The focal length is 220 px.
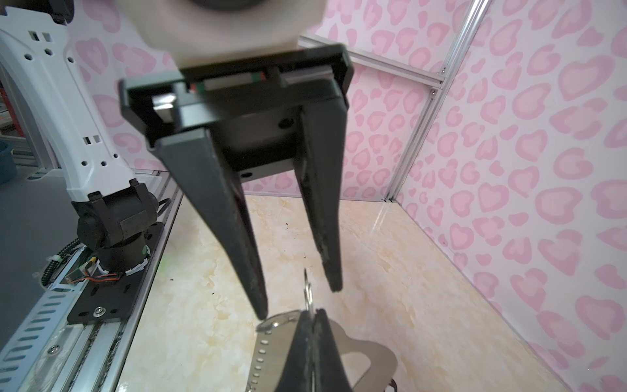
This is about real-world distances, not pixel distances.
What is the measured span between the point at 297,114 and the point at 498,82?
71.4cm

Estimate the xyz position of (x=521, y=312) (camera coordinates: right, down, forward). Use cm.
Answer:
(46.8, 24.1, 49.0)

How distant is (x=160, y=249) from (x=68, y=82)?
11.01 inches

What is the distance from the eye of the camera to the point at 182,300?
364 millimetres

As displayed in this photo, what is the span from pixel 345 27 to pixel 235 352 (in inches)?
27.58

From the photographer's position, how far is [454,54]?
2.125ft

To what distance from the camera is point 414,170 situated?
2.620 ft

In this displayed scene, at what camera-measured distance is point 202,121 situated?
86 millimetres

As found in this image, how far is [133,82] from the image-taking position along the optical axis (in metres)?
0.086

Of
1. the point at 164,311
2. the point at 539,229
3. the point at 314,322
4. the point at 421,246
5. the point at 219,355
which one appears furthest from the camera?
the point at 421,246

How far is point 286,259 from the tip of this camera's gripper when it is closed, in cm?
40.2

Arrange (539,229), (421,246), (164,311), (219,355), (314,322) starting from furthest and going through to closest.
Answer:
(421,246)
(539,229)
(164,311)
(219,355)
(314,322)

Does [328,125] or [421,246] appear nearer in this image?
[328,125]

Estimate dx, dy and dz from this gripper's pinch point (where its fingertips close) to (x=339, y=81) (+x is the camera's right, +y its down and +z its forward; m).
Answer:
(0.015, -0.104, 0.015)

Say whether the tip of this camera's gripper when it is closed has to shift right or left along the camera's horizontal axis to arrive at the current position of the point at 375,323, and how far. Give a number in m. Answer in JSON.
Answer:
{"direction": "right", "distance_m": 0.119}

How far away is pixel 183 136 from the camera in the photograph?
0.273ft

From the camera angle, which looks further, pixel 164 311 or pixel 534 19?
pixel 534 19

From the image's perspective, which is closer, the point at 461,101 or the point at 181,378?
the point at 181,378

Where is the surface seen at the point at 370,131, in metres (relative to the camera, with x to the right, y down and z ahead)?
(0.199, -0.205, 0.740)

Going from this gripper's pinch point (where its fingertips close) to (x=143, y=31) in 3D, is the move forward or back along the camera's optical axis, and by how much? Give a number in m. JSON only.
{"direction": "back", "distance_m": 0.044}

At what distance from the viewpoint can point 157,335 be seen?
317mm

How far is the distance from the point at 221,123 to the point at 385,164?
0.801 metres

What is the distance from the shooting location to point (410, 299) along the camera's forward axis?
476 mm

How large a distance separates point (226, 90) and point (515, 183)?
0.669 m

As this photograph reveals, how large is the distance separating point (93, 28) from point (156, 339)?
0.592 metres

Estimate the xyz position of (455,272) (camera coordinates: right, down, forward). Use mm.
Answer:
(382, 187, 584)

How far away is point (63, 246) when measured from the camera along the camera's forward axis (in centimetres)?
38.7
